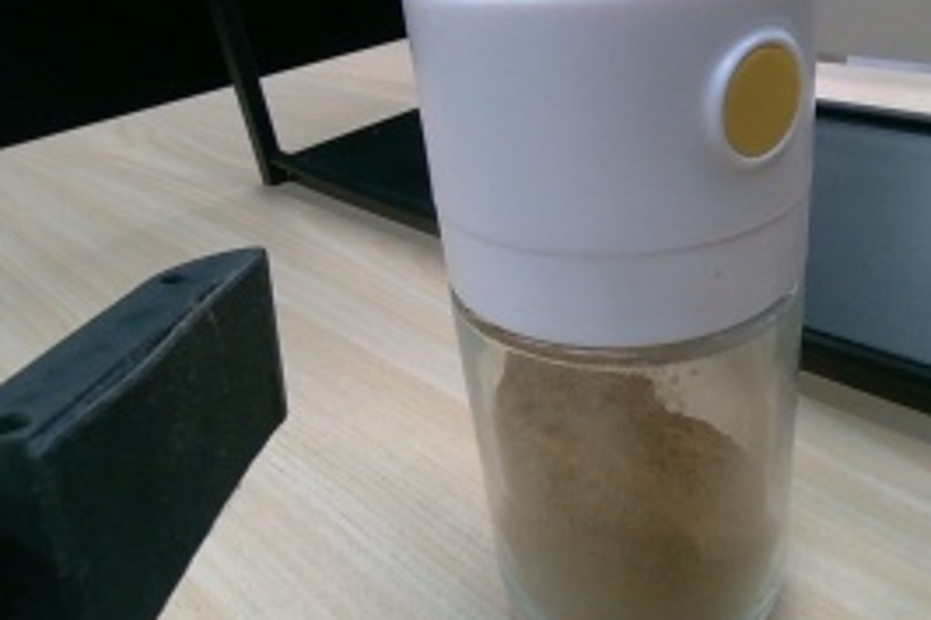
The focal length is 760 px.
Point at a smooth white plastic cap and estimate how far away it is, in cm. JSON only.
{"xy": [614, 50], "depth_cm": 10.0}
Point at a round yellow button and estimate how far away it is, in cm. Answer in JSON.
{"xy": [761, 96], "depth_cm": 10.6}
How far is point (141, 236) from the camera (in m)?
0.39
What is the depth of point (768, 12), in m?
0.10
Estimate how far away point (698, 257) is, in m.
0.11
